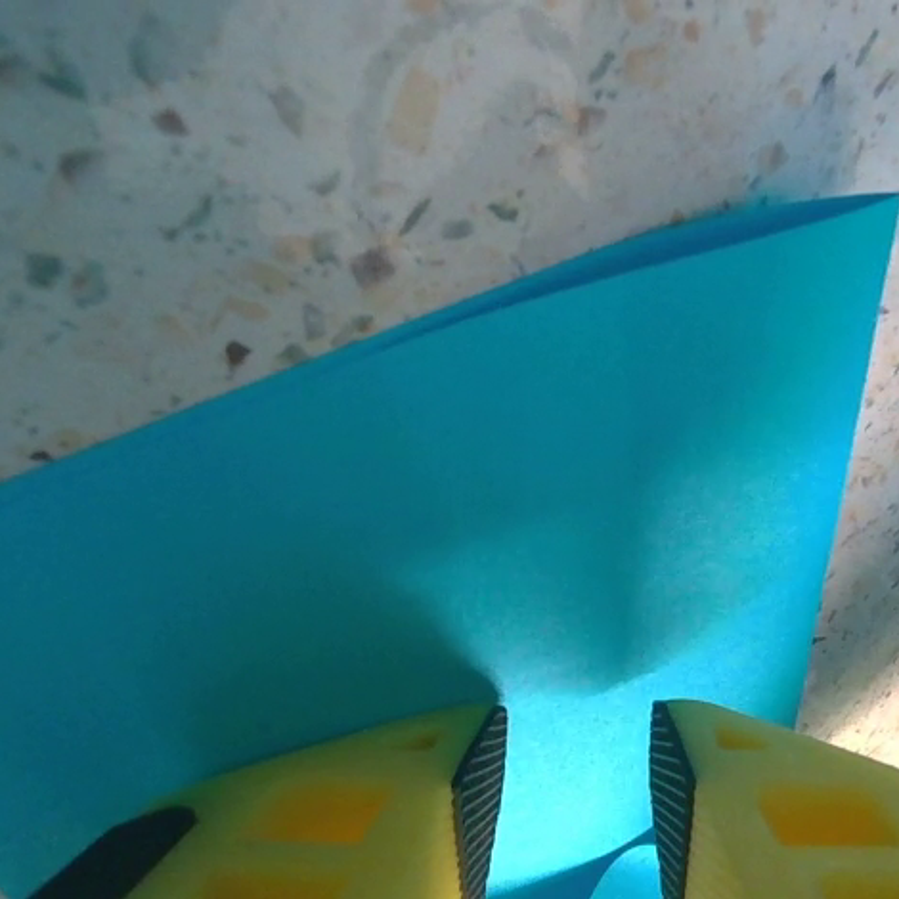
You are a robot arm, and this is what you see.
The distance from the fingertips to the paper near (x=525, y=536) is 0.032 m.
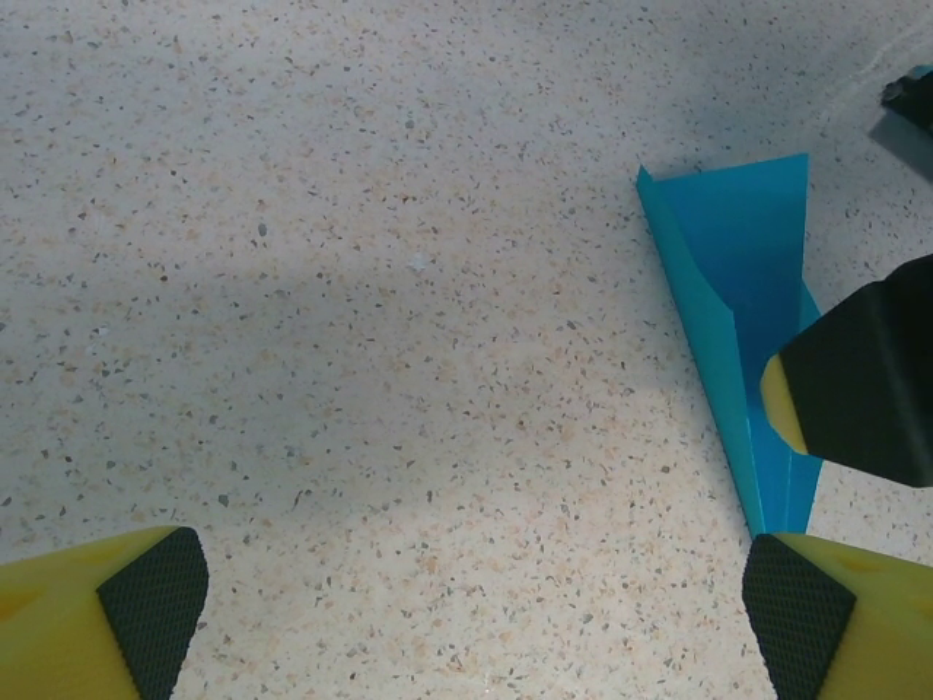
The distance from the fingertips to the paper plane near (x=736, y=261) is 0.245 m.
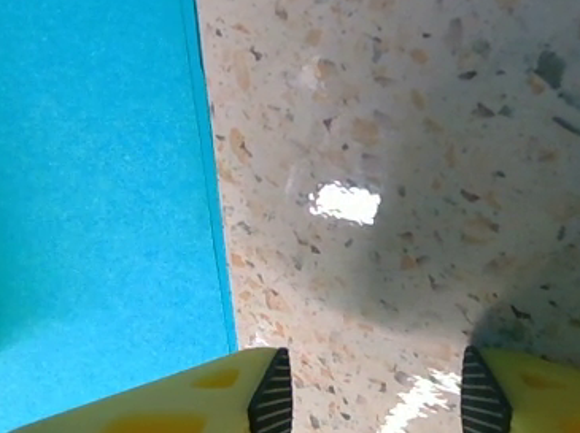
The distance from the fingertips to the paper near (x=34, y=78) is 0.078 m.
